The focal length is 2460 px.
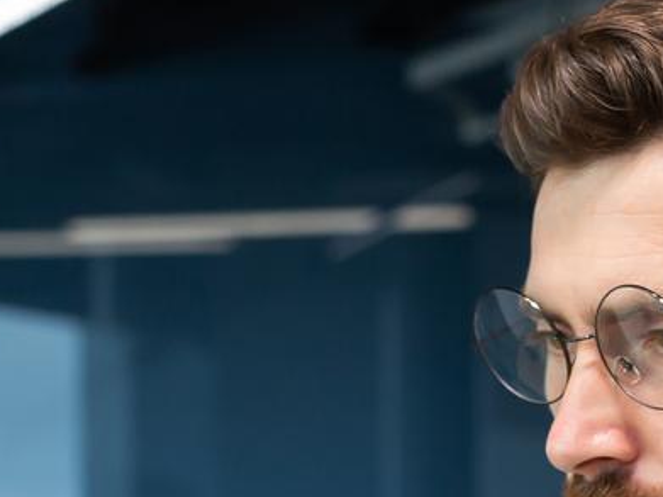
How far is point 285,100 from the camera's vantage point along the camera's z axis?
13.7ft

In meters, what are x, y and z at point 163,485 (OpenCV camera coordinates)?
(-0.28, 0.40, 4.17)

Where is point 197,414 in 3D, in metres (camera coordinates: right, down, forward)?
(-0.22, 0.28, 4.18)

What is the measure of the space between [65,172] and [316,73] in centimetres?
46

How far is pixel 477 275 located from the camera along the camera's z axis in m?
4.11

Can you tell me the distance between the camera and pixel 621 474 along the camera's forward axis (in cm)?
133

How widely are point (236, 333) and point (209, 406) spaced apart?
5.2 inches

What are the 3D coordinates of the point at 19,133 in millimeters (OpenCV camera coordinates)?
(-526, -195, 4260)

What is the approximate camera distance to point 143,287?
422cm

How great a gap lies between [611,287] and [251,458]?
2.87 meters

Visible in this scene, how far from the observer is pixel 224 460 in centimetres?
416

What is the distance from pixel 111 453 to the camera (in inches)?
165

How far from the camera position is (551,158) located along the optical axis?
4.63 ft

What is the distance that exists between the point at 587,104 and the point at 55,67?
9.70 feet

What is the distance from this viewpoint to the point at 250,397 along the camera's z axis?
418cm

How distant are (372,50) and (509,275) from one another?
0.45 m

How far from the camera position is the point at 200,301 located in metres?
4.21

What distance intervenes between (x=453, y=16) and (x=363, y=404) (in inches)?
26.4
